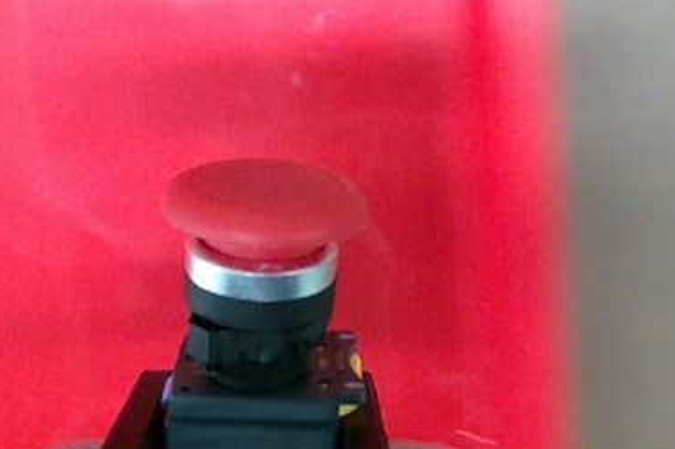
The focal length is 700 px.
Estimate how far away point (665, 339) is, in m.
0.267
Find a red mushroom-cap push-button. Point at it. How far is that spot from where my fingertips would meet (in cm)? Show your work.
Where the fingertips would meet: at (254, 410), depth ≈ 16.4 cm
Red mushroom-cap push-button: at (255, 213), depth ≈ 13.7 cm
Ahead = object depth − fingertip depth = 13.7 − 16.4 = -2.7 cm
Right of the fingertips ≈ 0.2 cm
Down from the fingertips ≈ -4.9 cm
Distance = √(ahead² + right² + down²) = √((-2.7)² + 0.2² + (-4.9)²) = 5.6 cm
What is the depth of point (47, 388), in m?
0.288
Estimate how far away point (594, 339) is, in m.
0.269
